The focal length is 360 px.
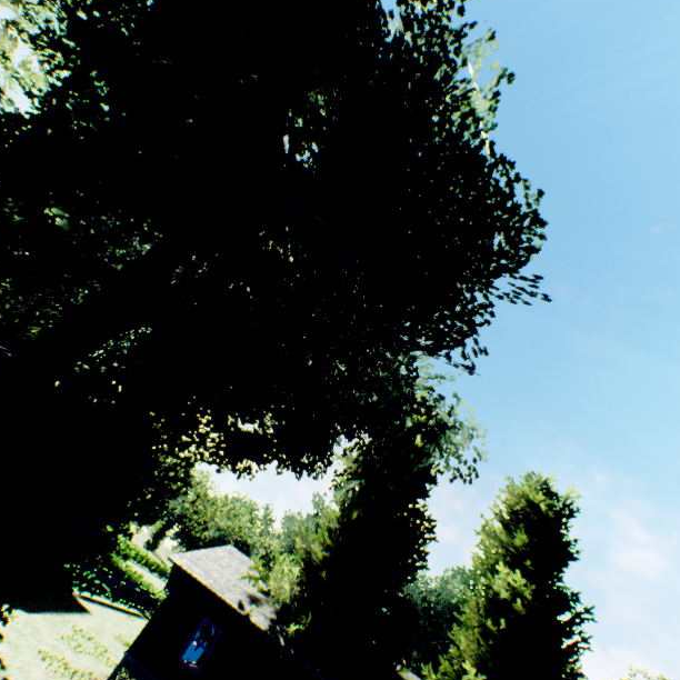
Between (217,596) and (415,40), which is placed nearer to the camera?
(415,40)

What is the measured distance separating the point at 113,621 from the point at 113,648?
5.68m

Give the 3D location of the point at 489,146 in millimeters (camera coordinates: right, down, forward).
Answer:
(5298, -6846, 12620)

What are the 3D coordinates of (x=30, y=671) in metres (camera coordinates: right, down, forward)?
(-9.95, 10.69, 11.39)

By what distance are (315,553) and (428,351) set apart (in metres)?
13.4

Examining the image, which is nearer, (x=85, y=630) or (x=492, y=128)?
(x=492, y=128)

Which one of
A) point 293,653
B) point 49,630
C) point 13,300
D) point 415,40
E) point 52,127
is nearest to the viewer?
point 415,40

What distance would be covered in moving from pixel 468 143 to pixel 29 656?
2619cm

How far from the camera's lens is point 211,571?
17074 mm

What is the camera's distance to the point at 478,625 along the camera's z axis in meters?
26.0

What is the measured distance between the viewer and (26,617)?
48.3ft

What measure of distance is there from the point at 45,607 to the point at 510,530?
104 ft

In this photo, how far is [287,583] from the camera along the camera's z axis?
676 inches

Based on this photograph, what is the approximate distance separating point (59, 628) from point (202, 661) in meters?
7.12

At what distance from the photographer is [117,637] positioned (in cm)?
2064

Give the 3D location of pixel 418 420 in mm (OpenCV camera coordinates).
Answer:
(5500, 5688, 24928)

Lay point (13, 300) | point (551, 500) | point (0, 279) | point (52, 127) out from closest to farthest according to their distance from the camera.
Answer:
point (52, 127) → point (0, 279) → point (551, 500) → point (13, 300)

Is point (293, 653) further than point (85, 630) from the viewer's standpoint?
No

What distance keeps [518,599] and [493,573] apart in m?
4.78

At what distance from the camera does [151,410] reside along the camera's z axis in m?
7.15

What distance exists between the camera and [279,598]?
17939mm

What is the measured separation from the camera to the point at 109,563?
3481cm

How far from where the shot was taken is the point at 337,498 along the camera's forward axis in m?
19.4
